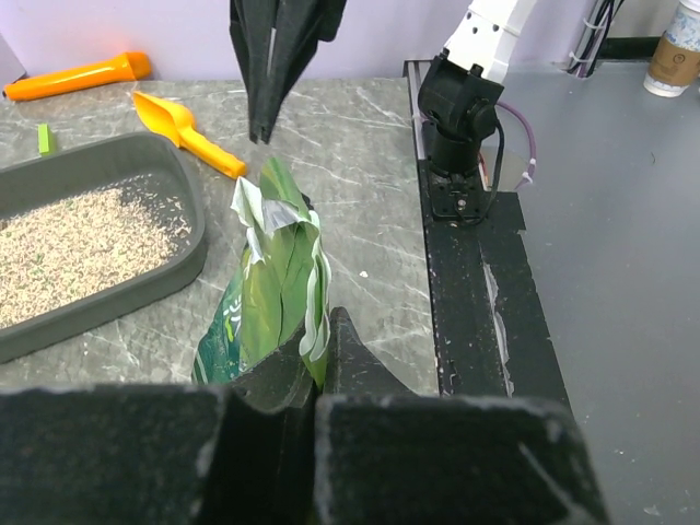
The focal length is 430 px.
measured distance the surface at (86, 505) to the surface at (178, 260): 43.4 cm
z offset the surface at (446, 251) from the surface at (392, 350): 7.4 cm
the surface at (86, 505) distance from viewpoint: 2.9 cm
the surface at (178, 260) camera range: 43.4 cm
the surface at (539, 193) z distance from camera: 56.1 cm
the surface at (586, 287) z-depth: 47.1 cm
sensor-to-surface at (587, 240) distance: 51.1 cm
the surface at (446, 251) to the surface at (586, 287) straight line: 15.7 cm
